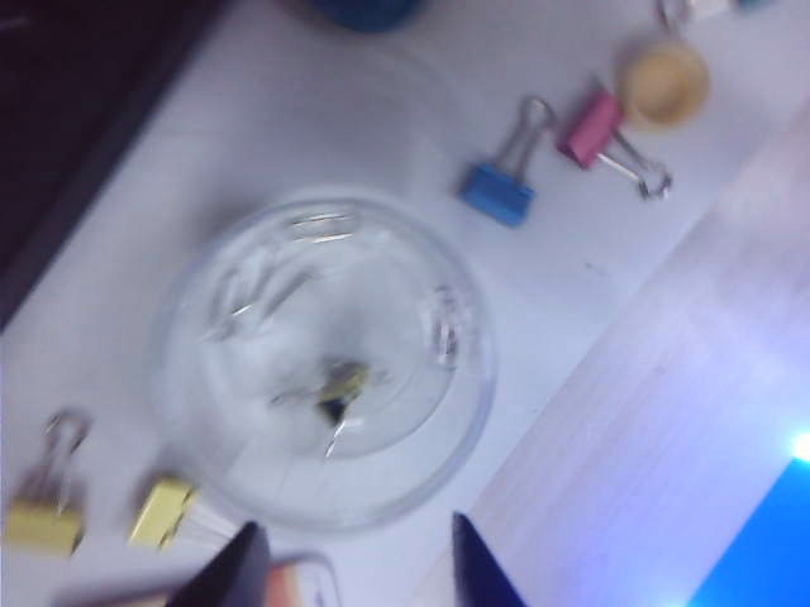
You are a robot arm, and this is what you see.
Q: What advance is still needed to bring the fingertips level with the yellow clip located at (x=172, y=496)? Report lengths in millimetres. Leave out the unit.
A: 92
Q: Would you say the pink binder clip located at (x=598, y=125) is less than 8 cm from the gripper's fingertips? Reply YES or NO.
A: NO.
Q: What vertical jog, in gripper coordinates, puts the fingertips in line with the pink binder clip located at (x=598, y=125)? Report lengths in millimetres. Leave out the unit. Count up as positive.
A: 32
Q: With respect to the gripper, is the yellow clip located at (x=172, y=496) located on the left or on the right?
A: left
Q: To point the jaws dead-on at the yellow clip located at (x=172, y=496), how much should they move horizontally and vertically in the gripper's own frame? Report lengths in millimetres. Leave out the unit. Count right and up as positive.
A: -84, -91
